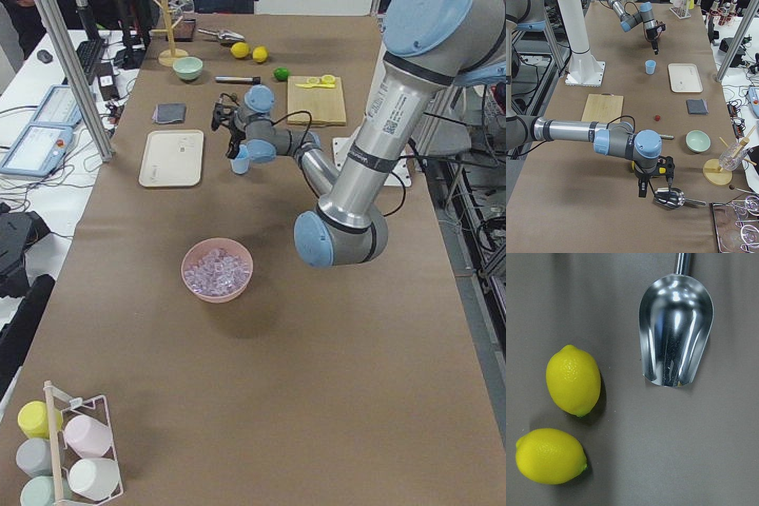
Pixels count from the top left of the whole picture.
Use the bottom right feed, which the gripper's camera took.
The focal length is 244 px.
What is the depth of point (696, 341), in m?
0.332
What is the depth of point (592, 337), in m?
0.356
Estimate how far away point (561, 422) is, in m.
0.357
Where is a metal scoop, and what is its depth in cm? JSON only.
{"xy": [674, 331], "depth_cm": 32.8}
